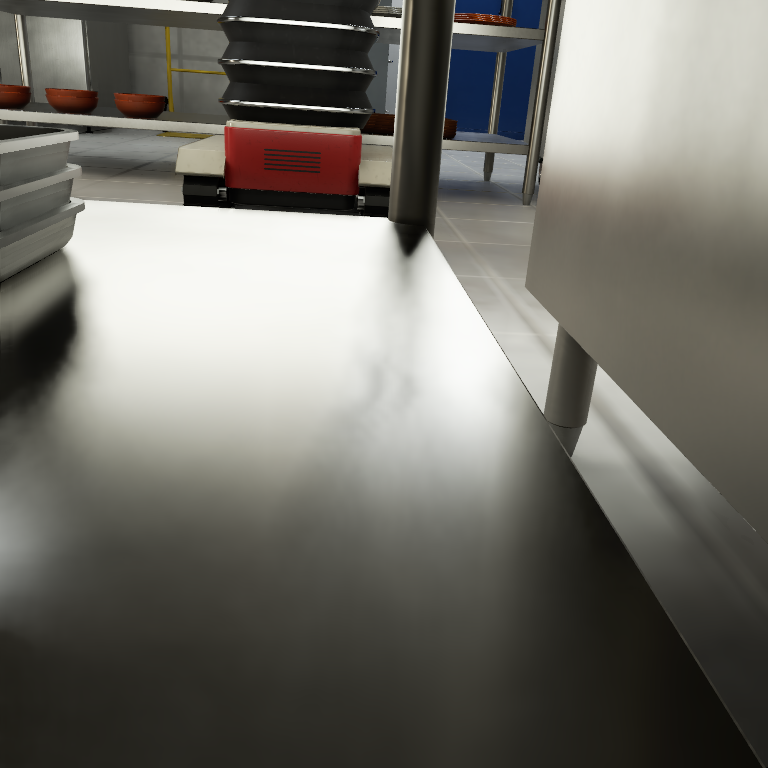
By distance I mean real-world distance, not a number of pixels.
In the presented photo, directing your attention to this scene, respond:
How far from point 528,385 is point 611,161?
0.38 meters

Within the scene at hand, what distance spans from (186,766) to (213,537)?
2.25 inches

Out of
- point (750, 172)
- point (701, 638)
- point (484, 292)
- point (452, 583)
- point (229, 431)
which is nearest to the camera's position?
point (452, 583)

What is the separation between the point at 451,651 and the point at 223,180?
1758 mm

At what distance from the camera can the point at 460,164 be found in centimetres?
352.3

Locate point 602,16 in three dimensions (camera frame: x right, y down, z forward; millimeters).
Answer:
(145, -243, 472)

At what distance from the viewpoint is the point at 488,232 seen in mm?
1731

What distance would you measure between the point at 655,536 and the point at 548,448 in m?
0.37

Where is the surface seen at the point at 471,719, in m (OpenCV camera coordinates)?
(0.014, 0.054, 0.114)

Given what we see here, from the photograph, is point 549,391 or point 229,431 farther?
point 549,391

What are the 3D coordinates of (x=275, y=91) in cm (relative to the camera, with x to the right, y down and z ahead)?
(-23.5, -63.4, 154.3)

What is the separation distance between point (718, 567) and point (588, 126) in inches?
12.63

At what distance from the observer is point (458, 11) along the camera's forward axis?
5962 millimetres

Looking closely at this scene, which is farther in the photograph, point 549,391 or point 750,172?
point 549,391

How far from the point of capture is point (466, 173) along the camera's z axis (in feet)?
10.19

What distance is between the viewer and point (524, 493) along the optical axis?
182mm

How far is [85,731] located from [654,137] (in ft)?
1.27

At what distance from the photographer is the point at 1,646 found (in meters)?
0.12

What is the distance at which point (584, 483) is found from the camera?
0.19 m

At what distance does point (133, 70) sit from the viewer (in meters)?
4.34

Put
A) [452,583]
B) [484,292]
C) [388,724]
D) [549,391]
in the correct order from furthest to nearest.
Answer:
[484,292] > [549,391] > [452,583] > [388,724]

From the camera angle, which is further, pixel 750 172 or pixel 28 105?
pixel 28 105

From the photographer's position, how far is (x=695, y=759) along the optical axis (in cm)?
11.0
